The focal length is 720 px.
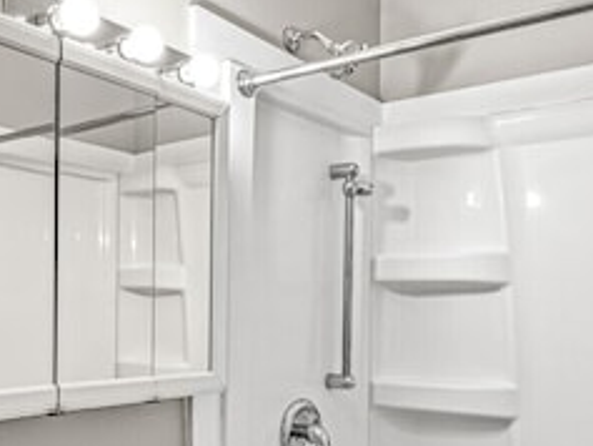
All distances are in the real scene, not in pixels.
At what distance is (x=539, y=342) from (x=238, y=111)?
39.5 inches

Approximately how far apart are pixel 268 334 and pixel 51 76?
0.84m

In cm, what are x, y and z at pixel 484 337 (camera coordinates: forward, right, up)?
(203, 54, -33)

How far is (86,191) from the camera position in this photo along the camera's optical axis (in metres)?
1.33

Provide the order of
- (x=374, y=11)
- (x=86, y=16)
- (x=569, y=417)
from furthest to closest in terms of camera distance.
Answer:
(x=374, y=11), (x=569, y=417), (x=86, y=16)

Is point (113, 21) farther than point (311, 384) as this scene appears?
No

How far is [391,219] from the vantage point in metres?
2.23

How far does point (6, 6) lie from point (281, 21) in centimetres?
81

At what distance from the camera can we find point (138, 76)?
143cm

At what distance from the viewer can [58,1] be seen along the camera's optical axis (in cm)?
140

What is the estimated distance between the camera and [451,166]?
7.03ft

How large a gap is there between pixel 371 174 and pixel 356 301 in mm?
403

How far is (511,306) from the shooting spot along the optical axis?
1.98 meters

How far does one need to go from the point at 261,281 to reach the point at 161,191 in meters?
0.45

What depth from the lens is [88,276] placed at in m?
1.31

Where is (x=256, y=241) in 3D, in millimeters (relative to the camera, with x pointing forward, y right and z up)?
(1831, -98, -55)

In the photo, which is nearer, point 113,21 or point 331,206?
point 113,21

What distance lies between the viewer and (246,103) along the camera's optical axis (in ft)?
5.71

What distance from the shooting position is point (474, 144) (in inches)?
81.9

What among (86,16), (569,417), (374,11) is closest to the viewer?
(86,16)

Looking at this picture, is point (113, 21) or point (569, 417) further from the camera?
point (569, 417)

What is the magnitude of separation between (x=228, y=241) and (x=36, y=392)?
0.60 meters

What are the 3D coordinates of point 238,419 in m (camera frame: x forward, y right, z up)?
(1.66, -0.13, -0.47)
